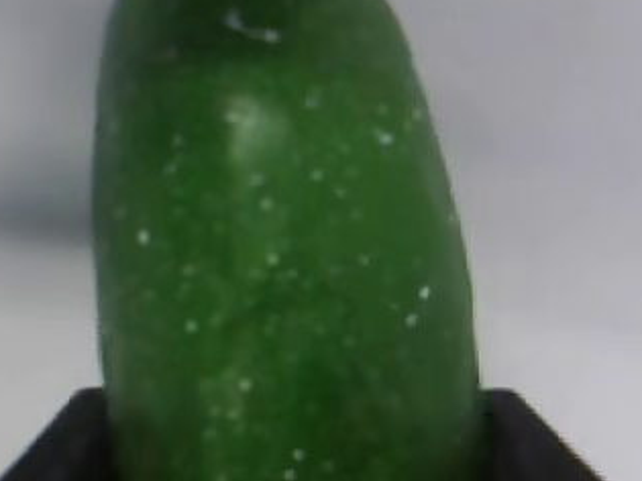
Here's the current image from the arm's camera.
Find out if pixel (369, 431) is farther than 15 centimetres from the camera no
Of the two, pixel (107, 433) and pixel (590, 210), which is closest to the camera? Pixel (107, 433) is in front.
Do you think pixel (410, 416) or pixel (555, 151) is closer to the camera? It's pixel (410, 416).
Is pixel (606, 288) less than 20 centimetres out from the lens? yes
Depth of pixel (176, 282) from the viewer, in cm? That's 9.3 centimetres.
